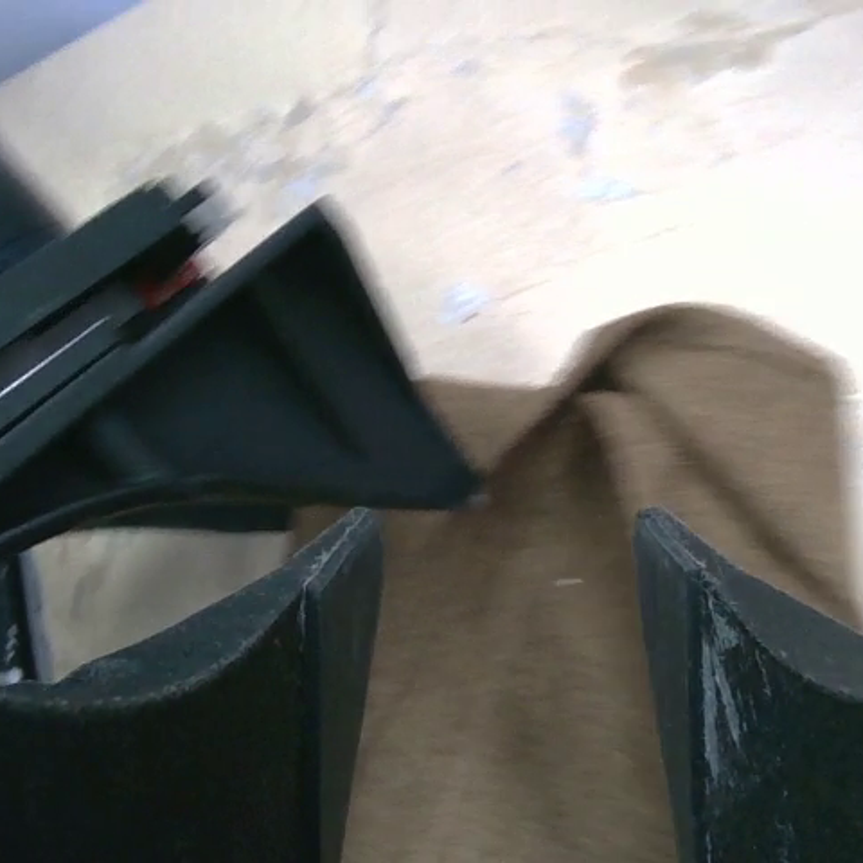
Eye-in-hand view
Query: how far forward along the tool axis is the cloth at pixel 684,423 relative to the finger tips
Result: 2.3 in in the pointing direction.
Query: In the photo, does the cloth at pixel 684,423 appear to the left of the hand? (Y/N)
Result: N.
